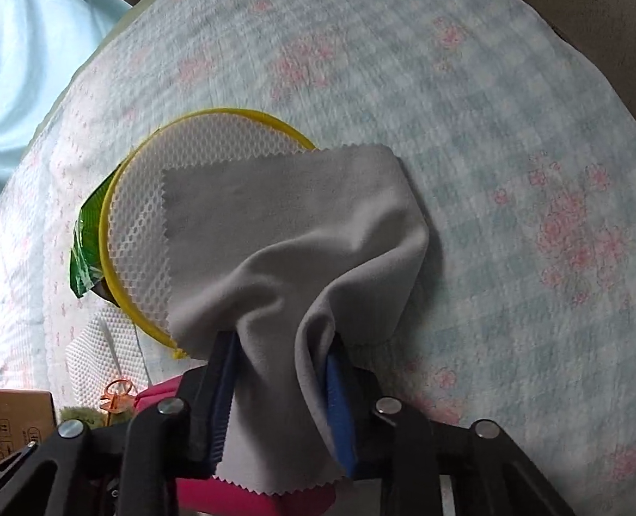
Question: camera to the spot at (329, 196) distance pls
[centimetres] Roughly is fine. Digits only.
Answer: 13

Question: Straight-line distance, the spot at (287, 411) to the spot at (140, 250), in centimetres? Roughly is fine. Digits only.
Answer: 9

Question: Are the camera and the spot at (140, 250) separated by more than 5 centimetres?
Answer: Yep.

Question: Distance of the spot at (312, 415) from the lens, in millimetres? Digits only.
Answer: 99

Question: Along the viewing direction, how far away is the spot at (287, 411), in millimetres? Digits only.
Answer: 102

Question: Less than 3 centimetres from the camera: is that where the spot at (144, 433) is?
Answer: Nope.

